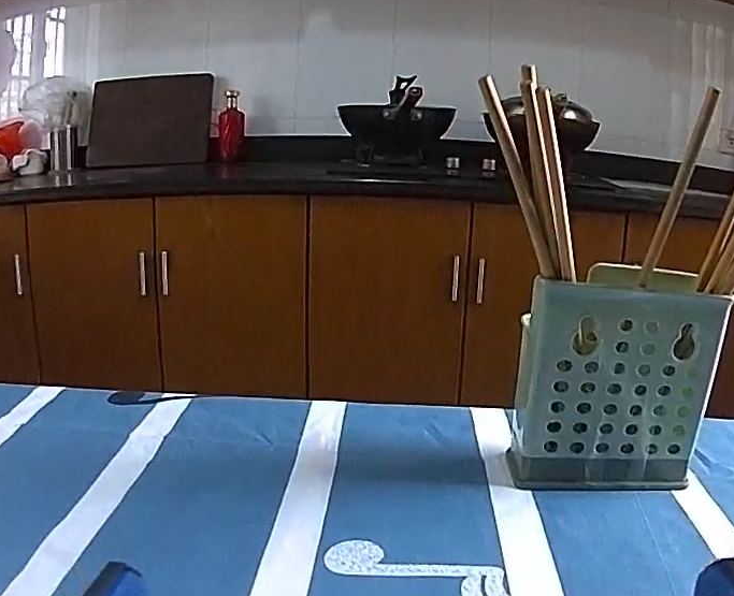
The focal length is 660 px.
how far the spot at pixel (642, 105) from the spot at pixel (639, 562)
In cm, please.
194.2 centimetres

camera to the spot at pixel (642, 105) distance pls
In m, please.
1.949 metres

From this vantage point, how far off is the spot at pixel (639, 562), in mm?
326 millimetres

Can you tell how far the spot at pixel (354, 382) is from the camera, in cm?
160.8 centimetres

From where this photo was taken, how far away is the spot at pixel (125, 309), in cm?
158.9 centimetres

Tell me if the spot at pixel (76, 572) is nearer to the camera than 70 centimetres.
yep

